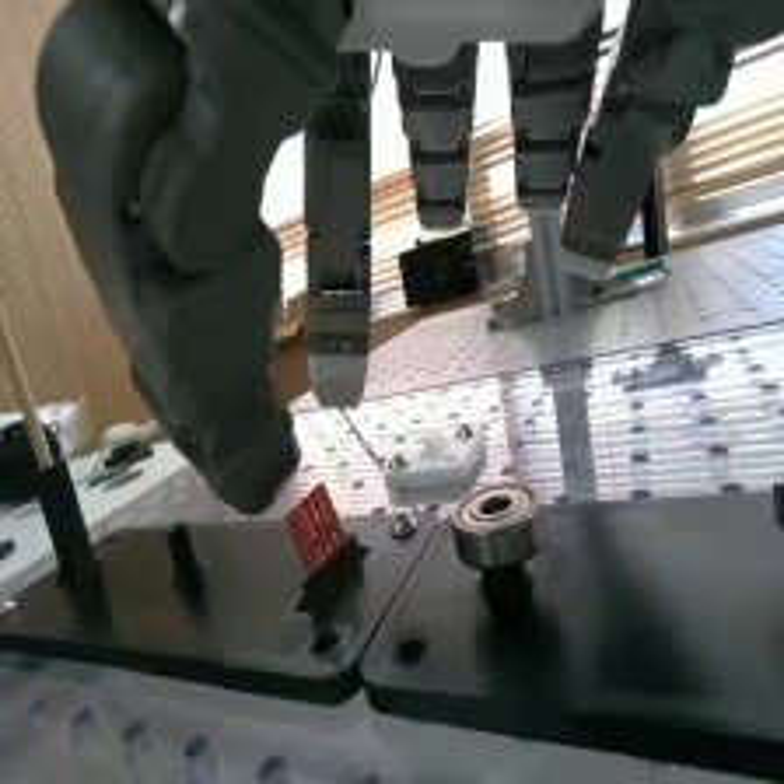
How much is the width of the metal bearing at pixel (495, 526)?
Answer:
~0.8 in
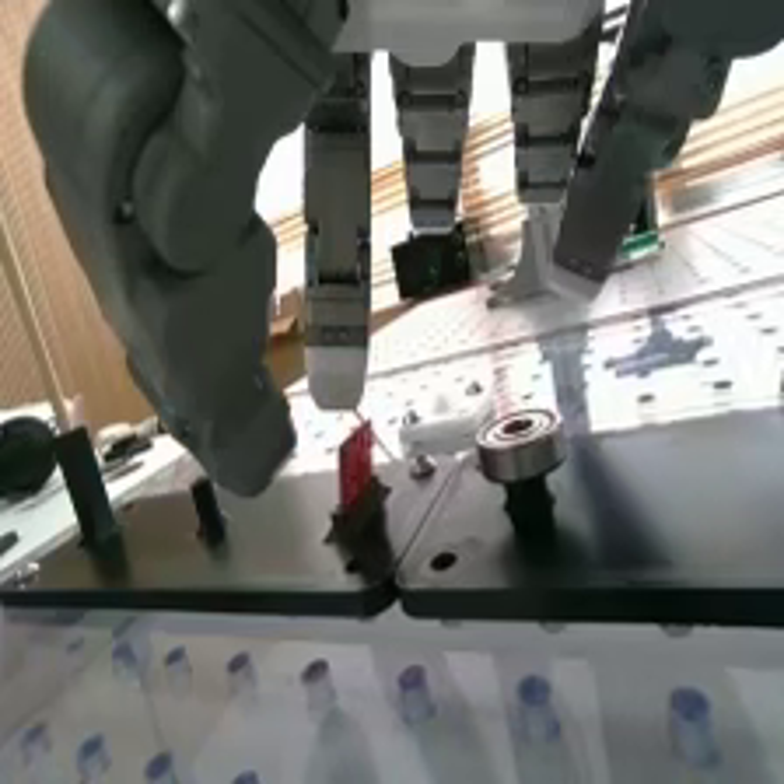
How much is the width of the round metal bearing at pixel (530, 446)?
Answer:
~0.8 in
